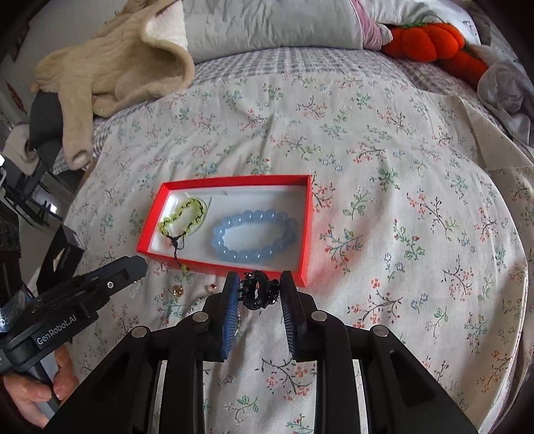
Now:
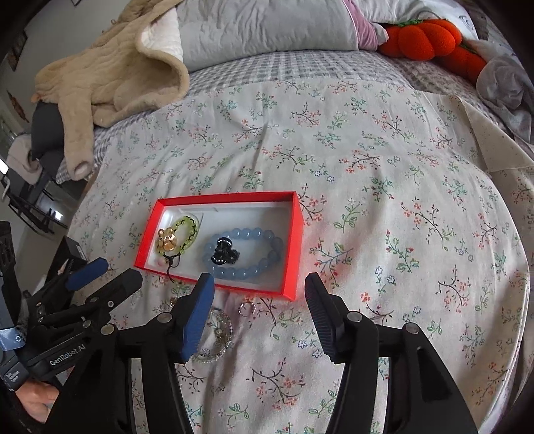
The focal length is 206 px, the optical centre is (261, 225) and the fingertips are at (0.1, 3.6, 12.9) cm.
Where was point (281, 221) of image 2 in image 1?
[296, 203]
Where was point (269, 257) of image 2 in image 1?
[284, 238]
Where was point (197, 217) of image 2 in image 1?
[205, 201]
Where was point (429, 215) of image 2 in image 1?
[433, 206]
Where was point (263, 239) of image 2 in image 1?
[277, 220]
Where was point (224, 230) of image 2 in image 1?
[234, 212]
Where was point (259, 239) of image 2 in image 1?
[273, 220]
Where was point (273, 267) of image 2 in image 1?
[288, 248]
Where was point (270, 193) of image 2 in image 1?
[284, 177]
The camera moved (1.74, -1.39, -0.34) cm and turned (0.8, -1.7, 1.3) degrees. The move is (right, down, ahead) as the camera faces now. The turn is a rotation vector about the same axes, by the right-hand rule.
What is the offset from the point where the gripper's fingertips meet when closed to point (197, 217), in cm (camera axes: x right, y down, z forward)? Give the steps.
Same point in image 1: (205, 201)
Lens distortion: small
Without the rotation = (205, 201) rotated by (-0.8, 1.7, -1.3) degrees = (211, 205)
Shift in x = 211 − 197 = 14 px
Pixels from centre = 211 − 261 = -50 px
Depth = (focal length × move right − pixels from centre × move ahead) ÷ shift = (206 × 1.74 − (-50) × (-0.34)) ÷ 14 = (358.44 − 17) ÷ 14 = 341.44 ÷ 14 = 24.4 cm
Right of the camera ≈ -7.8 cm
Down from the camera ≈ -1.0 cm
Offset = (right, down, depth) − fingertips = (-7.8, -1.0, 24.4) − (0.1, 3.6, 12.9) = (-7.9, -4.6, 11.5) cm
Would closing now pinch that exact spot? no
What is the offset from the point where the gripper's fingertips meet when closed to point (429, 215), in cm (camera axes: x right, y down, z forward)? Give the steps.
Same point in image 1: (433, 206)
Lens distortion: too large to triangulate
Estimated depth ≈ 18.6 cm
Right of the camera ≈ 20.3 cm
Down from the camera ≈ -1.2 cm
Offset = (right, down, depth) − fingertips = (20.3, -1.2, 18.6) − (0.1, 3.6, 12.9) = (20.2, -4.8, 5.7) cm
Would closing now pinch that exact spot? no
